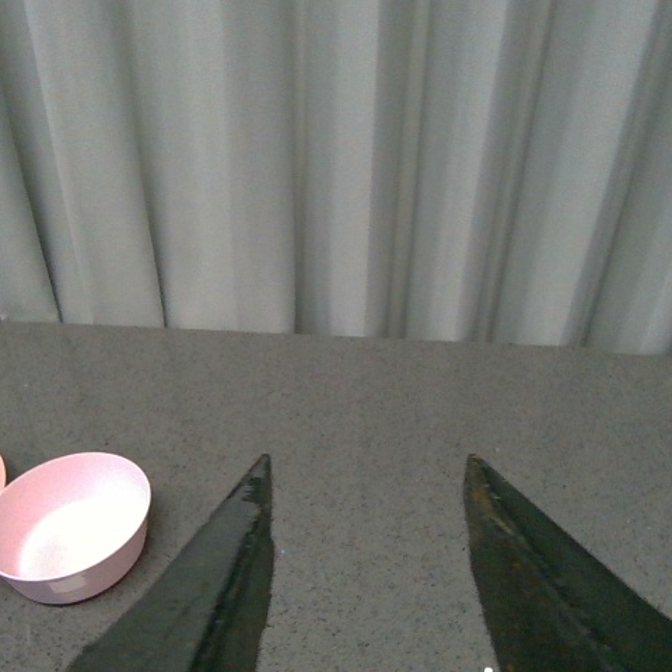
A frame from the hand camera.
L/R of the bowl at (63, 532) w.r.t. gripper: Left.
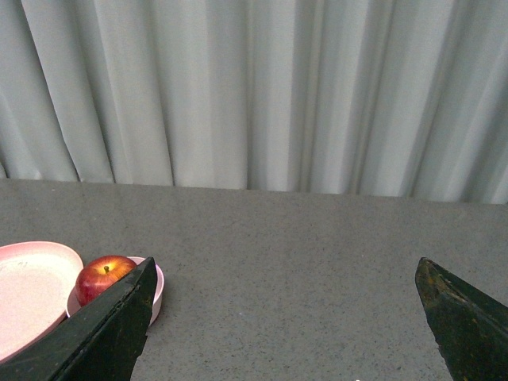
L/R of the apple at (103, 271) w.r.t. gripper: Left.
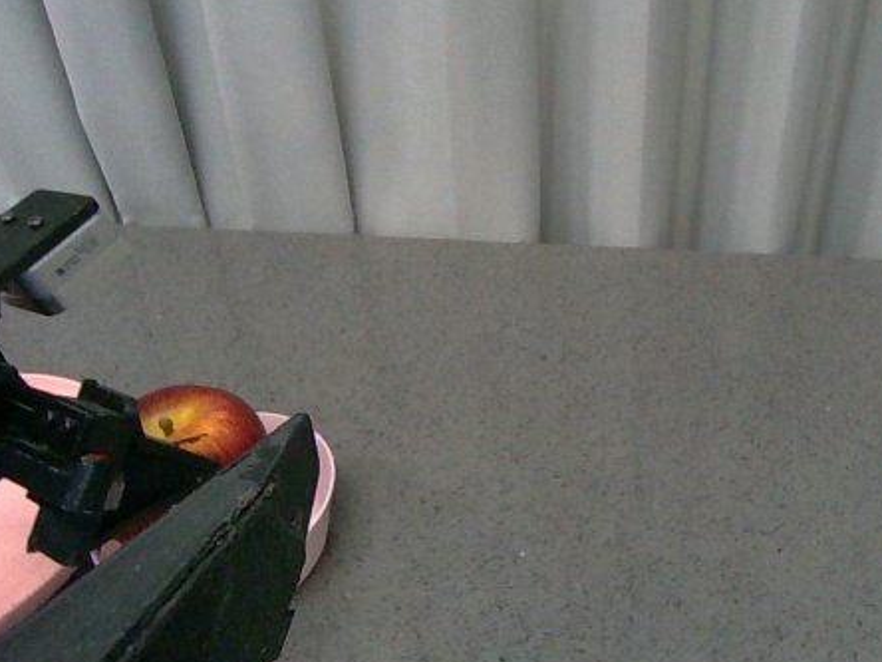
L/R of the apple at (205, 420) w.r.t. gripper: Left.
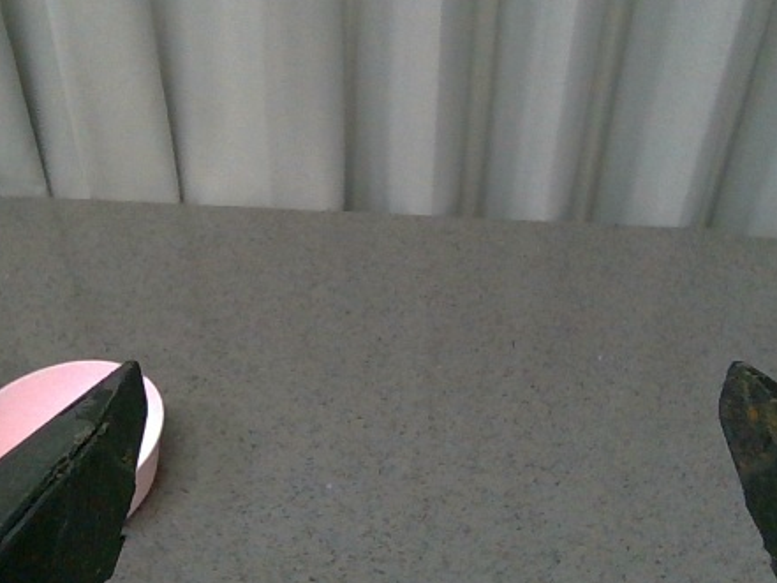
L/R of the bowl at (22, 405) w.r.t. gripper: Left.
